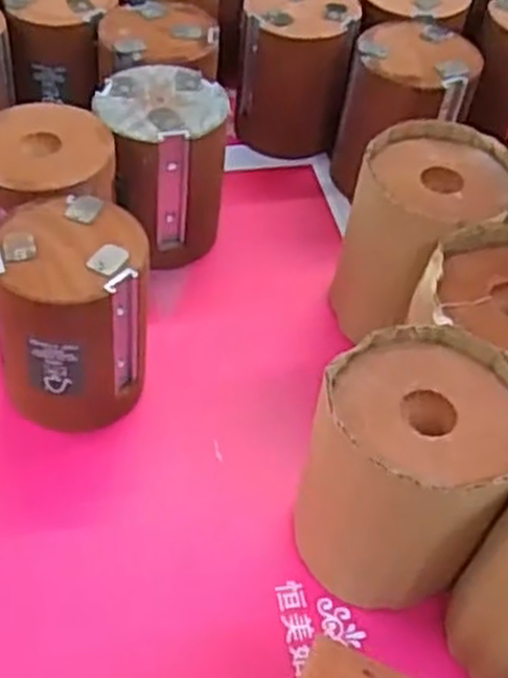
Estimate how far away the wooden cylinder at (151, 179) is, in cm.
52.3
